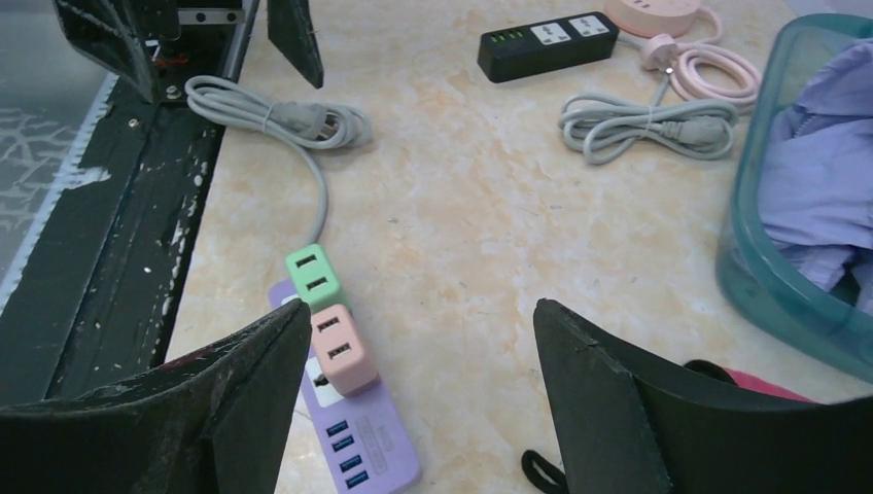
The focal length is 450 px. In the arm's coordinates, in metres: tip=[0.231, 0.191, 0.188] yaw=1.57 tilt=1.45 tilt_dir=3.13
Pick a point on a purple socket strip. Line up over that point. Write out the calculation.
Purple socket strip: pixel (371, 457)
Where the gripper would land: (413, 426)
Gap right in the picture ~ -0.025 m
Gap up in the picture ~ -0.023 m
Picture right, in the arm's axes = (cos(yaw), sin(yaw)) = (cos(1.57), sin(1.57)) = (0.001, 1.000)
Picture up, in the arm's axes = (-sin(yaw), cos(yaw)) = (-1.000, 0.001)
Move = gap right * picture right + gap up * picture up = -0.025 * (0.001, 1.000) + (-0.023) * (-1.000, 0.001) = (0.023, -0.025) m
Target = tip + move = (0.231, 0.191) + (0.023, -0.025) = (0.254, 0.166) m
Distance to move = sqrt(0.023**2 + (-0.025)**2) = 0.034 m
Lined up before the move (within 0.02 m)? 0.034 >= 0.02, so no
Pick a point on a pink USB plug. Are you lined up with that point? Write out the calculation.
Pink USB plug: pixel (347, 364)
Where the gripper would land: (413, 426)
Gap right in the picture ~ -0.038 m
Gap up in the picture ~ 0.016 m
Picture right, in the arm's axes = (cos(yaw), sin(yaw)) = (cos(1.57), sin(1.57)) = (0.001, 1.000)
Picture up, in the arm's axes = (-sin(yaw), cos(yaw)) = (-1.000, 0.001)
Move = gap right * picture right + gap up * picture up = -0.038 * (0.001, 1.000) + 0.016 * (-1.000, 0.001) = (-0.016, -0.038) m
Target = tip + move = (0.231, 0.191) + (-0.016, -0.038) = (0.215, 0.153) m
Distance to move = sqrt((-0.016)**2 + (-0.038)**2) = 0.041 m
Lined up (within 0.02 m)? 0.041 >= 0.02, so no
